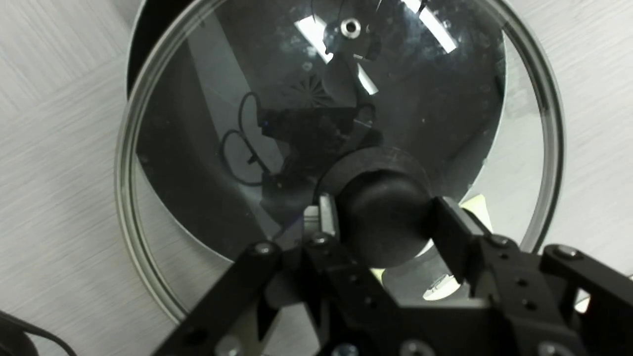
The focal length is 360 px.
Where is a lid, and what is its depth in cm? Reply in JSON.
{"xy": [284, 85], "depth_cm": 18.9}
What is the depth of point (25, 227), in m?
0.32
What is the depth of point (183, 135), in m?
0.19
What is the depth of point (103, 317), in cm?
36.1
